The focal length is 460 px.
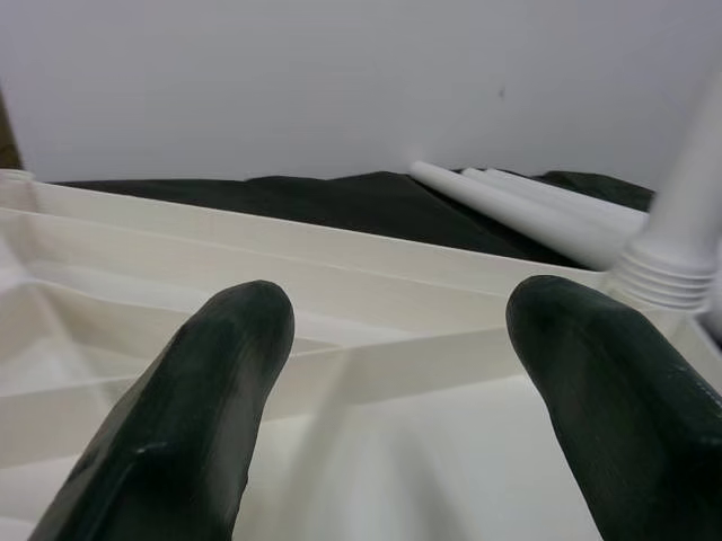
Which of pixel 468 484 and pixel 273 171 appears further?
pixel 273 171

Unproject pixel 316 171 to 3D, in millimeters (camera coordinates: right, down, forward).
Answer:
(-57, -114, 534)

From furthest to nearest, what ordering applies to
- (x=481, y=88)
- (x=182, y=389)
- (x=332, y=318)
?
(x=481, y=88) > (x=332, y=318) > (x=182, y=389)

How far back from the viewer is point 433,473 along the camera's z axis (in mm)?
170

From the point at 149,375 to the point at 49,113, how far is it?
494mm

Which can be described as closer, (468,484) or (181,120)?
(468,484)

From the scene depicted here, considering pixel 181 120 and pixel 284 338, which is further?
pixel 181 120

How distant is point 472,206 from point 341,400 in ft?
1.05

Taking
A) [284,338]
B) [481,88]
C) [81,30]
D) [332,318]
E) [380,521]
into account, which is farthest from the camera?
[481,88]

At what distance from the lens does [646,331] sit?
2.75 inches

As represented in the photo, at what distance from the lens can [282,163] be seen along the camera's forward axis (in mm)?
519

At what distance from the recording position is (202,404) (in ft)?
0.20

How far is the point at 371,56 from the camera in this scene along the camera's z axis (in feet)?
1.65

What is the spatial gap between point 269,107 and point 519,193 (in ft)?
0.92

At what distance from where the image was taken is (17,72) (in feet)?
1.38

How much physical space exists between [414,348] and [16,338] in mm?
183

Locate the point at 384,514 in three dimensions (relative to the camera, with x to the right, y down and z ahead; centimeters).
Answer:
(0.6, 8.3, 15.3)

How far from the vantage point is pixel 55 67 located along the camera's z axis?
1.399ft

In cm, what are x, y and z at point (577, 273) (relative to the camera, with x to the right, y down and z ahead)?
(13.2, 0.2, 28.4)

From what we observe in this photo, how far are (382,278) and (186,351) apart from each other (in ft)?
0.67

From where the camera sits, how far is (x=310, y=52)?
483 mm

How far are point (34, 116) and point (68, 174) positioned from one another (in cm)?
5.8

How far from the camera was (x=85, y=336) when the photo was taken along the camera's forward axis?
0.22 metres
